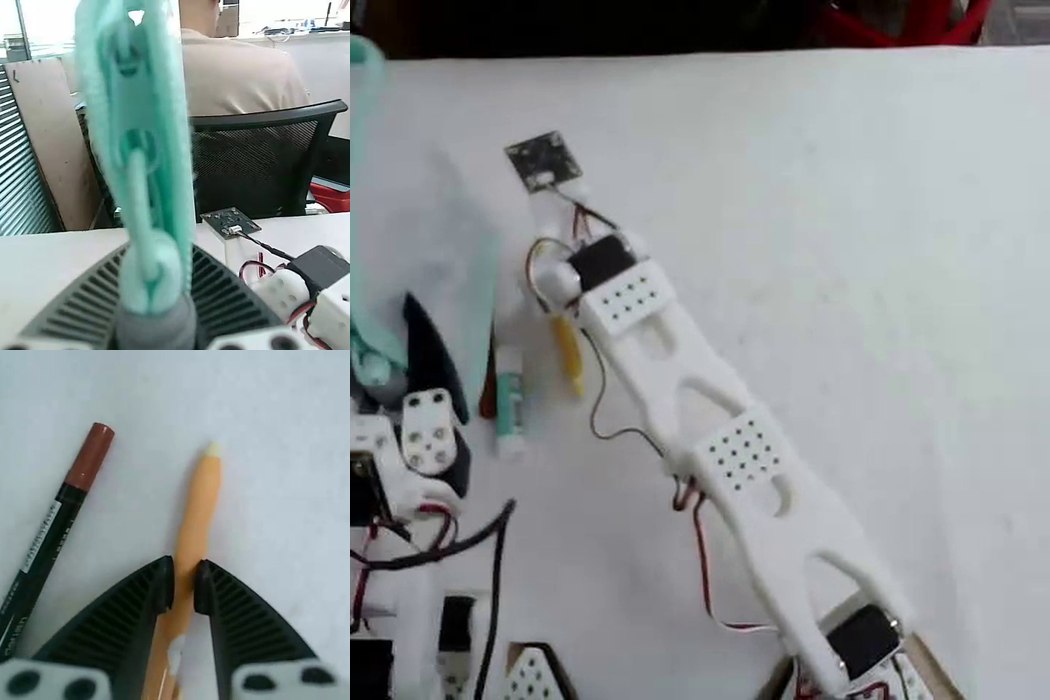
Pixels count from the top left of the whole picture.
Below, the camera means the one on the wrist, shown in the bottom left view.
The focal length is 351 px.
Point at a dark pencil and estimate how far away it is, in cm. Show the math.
Pixel: (56, 529)
Opposite edges: (25, 559), (49, 571)
Apparent span = sqrt((49 - 25)^2 + (571 - 559)^2) = 27 px
Actual span ≈ 1.1 cm
Distance from the camera = focal length * actual span / apparent span = 351 * 1.1 / 27 = 14.3 cm
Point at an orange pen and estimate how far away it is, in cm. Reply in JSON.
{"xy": [201, 492], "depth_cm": 14.5}
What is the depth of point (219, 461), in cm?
14.9
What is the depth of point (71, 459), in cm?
15.6
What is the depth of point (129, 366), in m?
0.16
